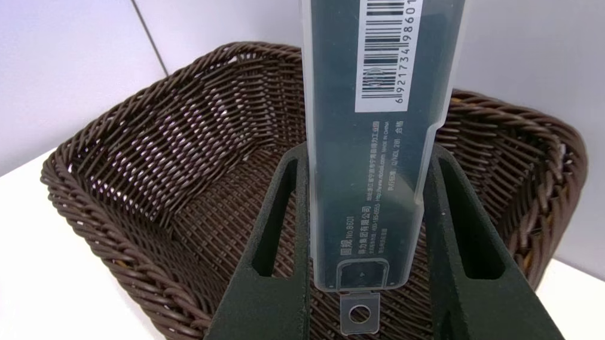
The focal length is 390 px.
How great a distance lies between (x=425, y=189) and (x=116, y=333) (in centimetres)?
26.5

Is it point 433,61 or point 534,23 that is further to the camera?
point 534,23

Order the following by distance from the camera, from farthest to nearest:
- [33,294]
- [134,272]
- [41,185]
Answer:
[41,185] → [33,294] → [134,272]

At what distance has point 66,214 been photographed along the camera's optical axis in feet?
0.76

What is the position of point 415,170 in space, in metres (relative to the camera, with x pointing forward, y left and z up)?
(0.100, -0.030, 0.000)

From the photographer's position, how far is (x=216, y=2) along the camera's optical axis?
381 mm

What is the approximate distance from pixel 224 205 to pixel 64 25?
1.004 ft

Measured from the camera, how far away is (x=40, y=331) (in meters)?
0.29

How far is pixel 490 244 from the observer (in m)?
0.08

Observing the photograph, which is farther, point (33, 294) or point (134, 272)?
point (33, 294)

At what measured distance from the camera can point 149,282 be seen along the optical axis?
0.18m

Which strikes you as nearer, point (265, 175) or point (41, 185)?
point (265, 175)

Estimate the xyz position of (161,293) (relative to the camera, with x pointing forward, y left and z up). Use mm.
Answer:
(175, 62, -54)

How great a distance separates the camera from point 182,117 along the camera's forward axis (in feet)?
1.12

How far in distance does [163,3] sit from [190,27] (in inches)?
1.82

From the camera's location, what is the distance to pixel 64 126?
507 millimetres

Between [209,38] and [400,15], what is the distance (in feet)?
1.28

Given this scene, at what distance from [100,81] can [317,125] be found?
0.50m

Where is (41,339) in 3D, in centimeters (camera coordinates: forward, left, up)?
(28.9, 18.7, -12.2)

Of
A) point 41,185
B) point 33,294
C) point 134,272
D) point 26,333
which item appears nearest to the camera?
point 134,272

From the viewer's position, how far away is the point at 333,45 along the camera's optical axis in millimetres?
81

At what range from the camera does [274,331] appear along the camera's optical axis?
0.218 ft

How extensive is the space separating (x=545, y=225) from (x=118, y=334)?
0.28 m
